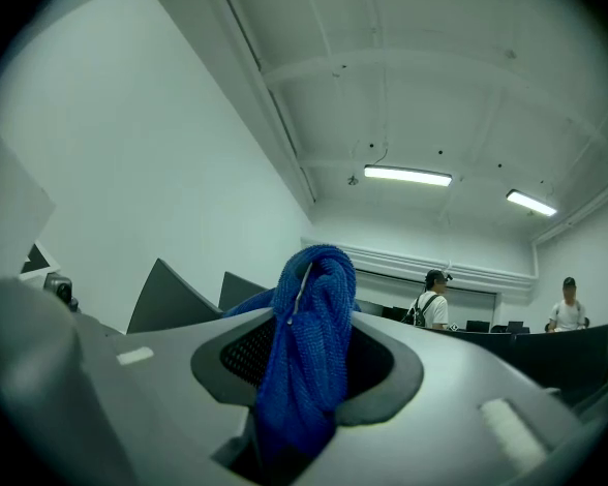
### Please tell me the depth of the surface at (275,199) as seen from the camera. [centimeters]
212.6

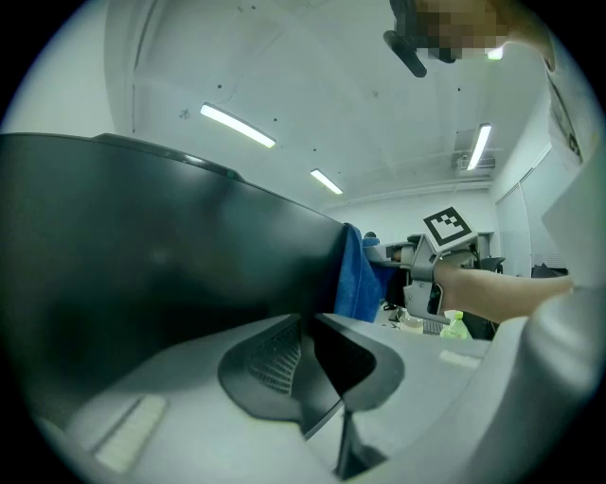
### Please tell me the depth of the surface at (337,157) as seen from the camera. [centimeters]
284.2

